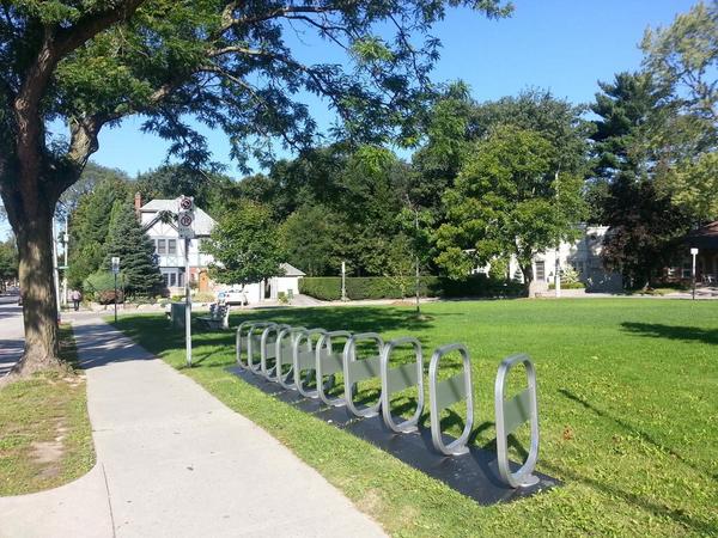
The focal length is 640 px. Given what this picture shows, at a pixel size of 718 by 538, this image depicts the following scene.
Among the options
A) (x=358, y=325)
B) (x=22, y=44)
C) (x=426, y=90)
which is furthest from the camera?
(x=358, y=325)

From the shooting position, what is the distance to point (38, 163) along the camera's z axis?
10562mm

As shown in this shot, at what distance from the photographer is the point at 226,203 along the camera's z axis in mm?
15820

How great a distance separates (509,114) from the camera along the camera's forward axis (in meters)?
53.1

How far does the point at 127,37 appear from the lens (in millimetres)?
10117

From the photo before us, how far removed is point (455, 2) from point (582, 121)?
4578 cm

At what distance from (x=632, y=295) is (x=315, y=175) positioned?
1370 inches

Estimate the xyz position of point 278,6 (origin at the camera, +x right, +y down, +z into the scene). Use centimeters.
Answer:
(-160, -521, 1272)

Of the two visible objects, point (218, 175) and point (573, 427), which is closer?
point (573, 427)

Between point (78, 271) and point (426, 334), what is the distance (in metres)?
41.8

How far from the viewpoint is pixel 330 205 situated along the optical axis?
14344mm

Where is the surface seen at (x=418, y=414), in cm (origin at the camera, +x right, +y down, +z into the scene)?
(58, 141, 623)

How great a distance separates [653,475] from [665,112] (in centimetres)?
1523

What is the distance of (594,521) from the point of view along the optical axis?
3.92 m

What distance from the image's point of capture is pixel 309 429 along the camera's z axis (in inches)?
253

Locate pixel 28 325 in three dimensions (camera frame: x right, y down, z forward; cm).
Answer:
(-556, 96, 1077)

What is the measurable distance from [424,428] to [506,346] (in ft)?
24.0

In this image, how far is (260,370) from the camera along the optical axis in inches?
405

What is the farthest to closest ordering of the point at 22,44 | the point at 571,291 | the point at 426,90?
the point at 571,291 > the point at 426,90 > the point at 22,44

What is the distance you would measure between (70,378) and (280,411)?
5031mm

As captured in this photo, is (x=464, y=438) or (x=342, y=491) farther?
(x=464, y=438)

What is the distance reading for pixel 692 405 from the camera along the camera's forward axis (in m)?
7.17
